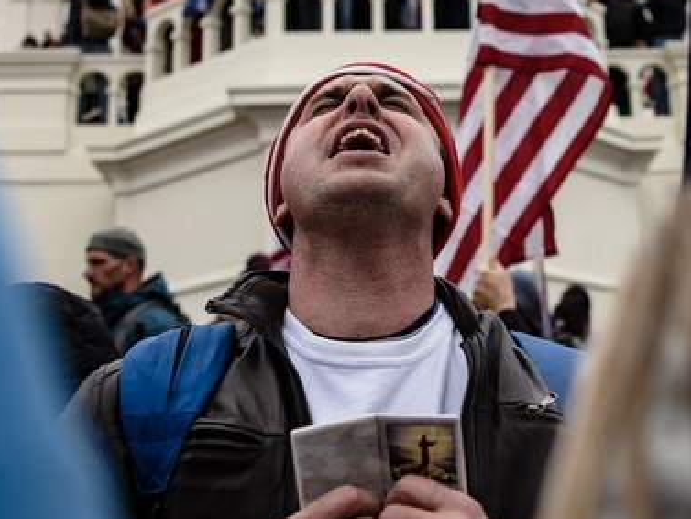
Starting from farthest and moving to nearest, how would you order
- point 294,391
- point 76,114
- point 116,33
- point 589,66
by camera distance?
point 116,33 → point 76,114 → point 589,66 → point 294,391

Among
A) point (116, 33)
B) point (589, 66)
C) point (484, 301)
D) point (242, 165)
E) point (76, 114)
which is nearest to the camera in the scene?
point (484, 301)

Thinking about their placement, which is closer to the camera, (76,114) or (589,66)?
(589,66)

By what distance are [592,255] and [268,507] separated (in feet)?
32.4

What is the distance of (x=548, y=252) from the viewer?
6163mm

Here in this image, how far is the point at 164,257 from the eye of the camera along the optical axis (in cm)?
1188

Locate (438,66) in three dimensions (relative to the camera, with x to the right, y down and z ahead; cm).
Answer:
(97, -200, 1157)

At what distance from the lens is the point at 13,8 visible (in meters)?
45.2

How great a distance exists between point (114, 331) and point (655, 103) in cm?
972

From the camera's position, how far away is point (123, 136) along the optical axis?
13.3 metres

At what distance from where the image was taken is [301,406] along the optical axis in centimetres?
206

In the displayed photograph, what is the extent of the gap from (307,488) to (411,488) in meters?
0.16

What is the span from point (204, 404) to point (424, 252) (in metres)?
0.59

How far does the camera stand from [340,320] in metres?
2.23

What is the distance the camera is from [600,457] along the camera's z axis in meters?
0.68

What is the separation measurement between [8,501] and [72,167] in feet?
43.3

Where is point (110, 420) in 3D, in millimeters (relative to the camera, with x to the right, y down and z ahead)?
(-411, 281, 2031)

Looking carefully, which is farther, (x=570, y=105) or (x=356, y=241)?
(x=570, y=105)

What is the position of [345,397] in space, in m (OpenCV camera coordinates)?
(0.00, 0.25, 2.13)

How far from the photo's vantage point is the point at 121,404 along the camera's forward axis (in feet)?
6.64

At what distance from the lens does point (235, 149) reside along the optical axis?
37.4ft

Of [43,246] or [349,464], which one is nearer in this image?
[349,464]

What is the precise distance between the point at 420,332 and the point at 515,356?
7.5 inches
